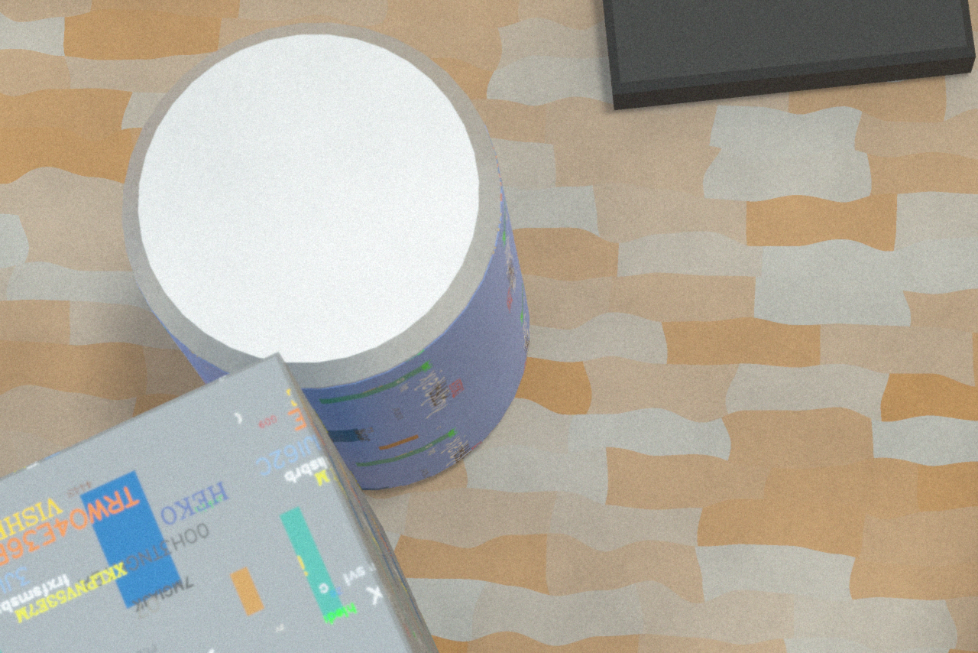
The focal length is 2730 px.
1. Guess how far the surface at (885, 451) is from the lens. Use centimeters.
61.7 cm or so.
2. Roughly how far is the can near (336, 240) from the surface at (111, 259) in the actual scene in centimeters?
Just about 13.2 cm.
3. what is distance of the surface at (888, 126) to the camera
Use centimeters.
Its depth is about 63.6 cm.
